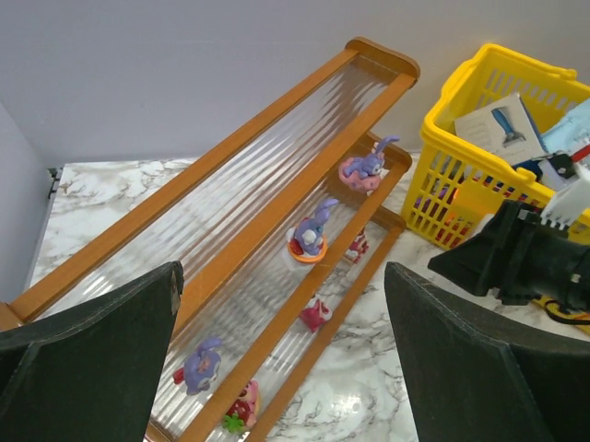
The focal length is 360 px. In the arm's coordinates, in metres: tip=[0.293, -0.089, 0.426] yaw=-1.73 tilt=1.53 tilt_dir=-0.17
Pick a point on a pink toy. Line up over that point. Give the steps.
Pink toy: pixel (316, 313)
Where the gripper would land: (258, 423)
Gap right in the picture ≈ 0.072 m
Gap up in the picture ≈ 0.133 m
Picture right, in the arm's axes = (cos(yaw), sin(yaw)) = (cos(-1.73), sin(-1.73)) = (-0.159, -0.987)
Picture up, in the arm's axes = (-sin(yaw), cos(yaw)) = (0.987, -0.159)
Move = gap right × picture right + gap up × picture up = 0.072 × (-0.159, -0.987) + 0.133 × (0.987, -0.159) = (0.120, -0.092) m
Goal = tip + move = (0.293, -0.089) + (0.120, -0.092) = (0.413, -0.181) m
Distance to move = √(0.120² + (-0.092)²) = 0.151 m
Already lined up (within 0.02 m)? 0.151 ≥ 0.02, so no
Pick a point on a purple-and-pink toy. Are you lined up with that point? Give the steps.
Purple-and-pink toy: pixel (199, 368)
Where the gripper would land: (258, 423)
Gap right in the picture ≈ -0.056 m
Gap up in the picture ≈ 0.015 m
Picture right, in the arm's axes = (cos(yaw), sin(yaw)) = (cos(-1.73), sin(-1.73)) = (-0.159, -0.987)
Picture up, in the arm's axes = (-sin(yaw), cos(yaw)) = (0.987, -0.159)
Move = gap right × picture right + gap up × picture up = -0.056 × (-0.159, -0.987) + 0.015 × (0.987, -0.159) = (0.024, 0.053) m
Goal = tip + move = (0.293, -0.089) + (0.024, 0.053) = (0.317, -0.036) m
Distance to move = √(0.024² + 0.053²) = 0.058 m
Lined up (within 0.02 m)? 0.058 ≥ 0.02, so no
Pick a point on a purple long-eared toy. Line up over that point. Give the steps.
Purple long-eared toy: pixel (308, 234)
Where the gripper would land: (258, 423)
Gap right in the picture ≈ 0.038 m
Gap up in the picture ≈ 0.149 m
Picture right, in the arm's axes = (cos(yaw), sin(yaw)) = (cos(-1.73), sin(-1.73)) = (-0.159, -0.987)
Picture up, in the arm's axes = (-sin(yaw), cos(yaw)) = (0.987, -0.159)
Move = gap right × picture right + gap up × picture up = 0.038 × (-0.159, -0.987) + 0.149 × (0.987, -0.159) = (0.141, -0.061) m
Goal = tip + move = (0.293, -0.089) + (0.141, -0.061) = (0.434, -0.150) m
Distance to move = √(0.141² + (-0.061)²) = 0.154 m
Already lined up (within 0.02 m)? 0.154 ≥ 0.02, so no
